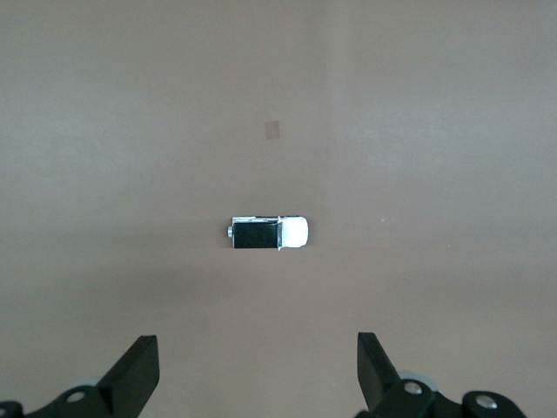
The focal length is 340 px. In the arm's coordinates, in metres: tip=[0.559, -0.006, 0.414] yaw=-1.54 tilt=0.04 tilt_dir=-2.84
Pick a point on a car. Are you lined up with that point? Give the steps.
Car: pixel (279, 232)
Spot straight below the gripper: (272, 222)
Offset right in the picture ≈ 0.011 m
Offset up in the picture ≈ -0.017 m
Picture right, in the arm's axes = (cos(yaw), sin(yaw)) = (cos(-1.54), sin(-1.54)) = (0.031, -1.000)
Picture up, in the arm's axes = (-sin(yaw), cos(yaw)) = (1.000, 0.031)
Move = offset right × picture right + offset up × picture up = 0.011 × (0.031, -1.000) + (-0.017) × (1.000, 0.031) = (-0.017, -0.012) m
New position = tip + move = (0.559, -0.006) + (-0.017, -0.012) = (0.542, -0.018) m
Length of the move = √((-0.017)² + (-0.012)²) = 0.021 m
Lined up (within 0.02 m)? 0.021 ≥ 0.02, so no
